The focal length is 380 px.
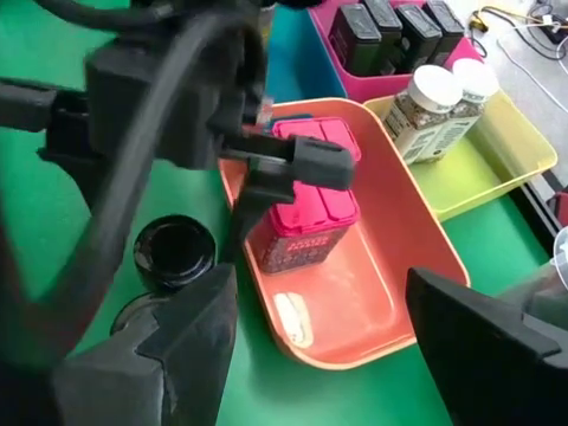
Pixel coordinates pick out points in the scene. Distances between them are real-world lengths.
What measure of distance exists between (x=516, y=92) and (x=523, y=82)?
0.428 feet

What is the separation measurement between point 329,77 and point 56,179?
271 millimetres

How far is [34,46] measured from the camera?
40.1 cm

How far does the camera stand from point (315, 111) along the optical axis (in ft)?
1.090

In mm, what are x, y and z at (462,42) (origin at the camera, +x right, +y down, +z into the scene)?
(210, -201, 448)

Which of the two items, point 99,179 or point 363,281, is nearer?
point 99,179

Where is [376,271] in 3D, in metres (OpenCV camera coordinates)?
(0.085, 0.054, 0.350)

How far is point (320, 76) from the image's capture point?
40.7 centimetres

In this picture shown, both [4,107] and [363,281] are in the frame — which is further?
[363,281]

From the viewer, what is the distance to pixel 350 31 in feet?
1.278

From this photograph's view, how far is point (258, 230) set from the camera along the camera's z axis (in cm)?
30.0

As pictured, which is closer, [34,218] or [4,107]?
[4,107]

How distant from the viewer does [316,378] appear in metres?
0.303

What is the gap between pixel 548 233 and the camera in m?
0.405

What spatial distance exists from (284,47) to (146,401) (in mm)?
478

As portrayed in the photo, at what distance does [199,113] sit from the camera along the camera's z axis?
0.439 ft

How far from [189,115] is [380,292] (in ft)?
0.858

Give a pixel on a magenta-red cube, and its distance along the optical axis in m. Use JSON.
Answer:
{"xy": [308, 213], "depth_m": 0.268}
